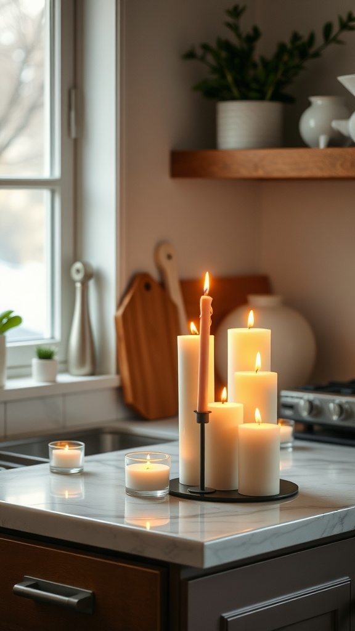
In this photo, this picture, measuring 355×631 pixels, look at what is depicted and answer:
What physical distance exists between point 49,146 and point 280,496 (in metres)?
1.29

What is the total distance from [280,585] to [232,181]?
1599 mm

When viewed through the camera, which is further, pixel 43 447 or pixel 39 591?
pixel 43 447

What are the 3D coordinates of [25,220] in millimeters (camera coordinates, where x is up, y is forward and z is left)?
(248, 2508, 398)

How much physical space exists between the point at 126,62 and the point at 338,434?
1114 millimetres

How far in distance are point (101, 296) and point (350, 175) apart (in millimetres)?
726

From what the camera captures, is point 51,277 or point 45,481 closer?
point 45,481

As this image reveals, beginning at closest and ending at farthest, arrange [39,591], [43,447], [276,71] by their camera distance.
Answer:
[39,591], [43,447], [276,71]

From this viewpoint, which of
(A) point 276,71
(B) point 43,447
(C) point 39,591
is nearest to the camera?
(C) point 39,591

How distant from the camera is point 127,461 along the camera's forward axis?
1.66 meters

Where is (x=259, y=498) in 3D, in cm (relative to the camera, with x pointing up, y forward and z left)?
(-31, 162, -14)

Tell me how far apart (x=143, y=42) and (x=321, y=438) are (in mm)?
1148

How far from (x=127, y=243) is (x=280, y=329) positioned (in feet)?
1.65

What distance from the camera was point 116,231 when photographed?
99.2 inches

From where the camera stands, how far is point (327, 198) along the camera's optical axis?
2.85 meters

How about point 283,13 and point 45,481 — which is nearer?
point 45,481

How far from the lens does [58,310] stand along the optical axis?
8.45 feet

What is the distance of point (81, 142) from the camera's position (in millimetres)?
2576

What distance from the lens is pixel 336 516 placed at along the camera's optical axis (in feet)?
5.23

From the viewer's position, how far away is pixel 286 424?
220cm

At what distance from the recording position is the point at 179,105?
8.95ft

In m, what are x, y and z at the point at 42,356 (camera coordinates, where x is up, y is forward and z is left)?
(-0.10, 2.39, 0.34)

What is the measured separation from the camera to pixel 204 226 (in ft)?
9.30
